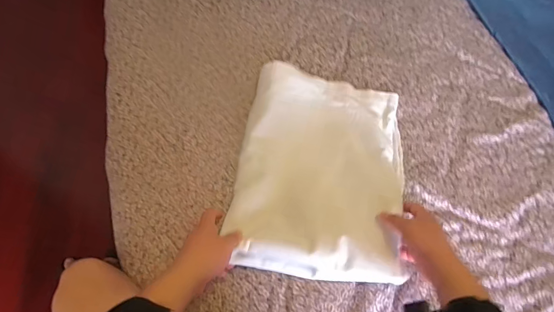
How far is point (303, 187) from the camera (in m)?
0.556
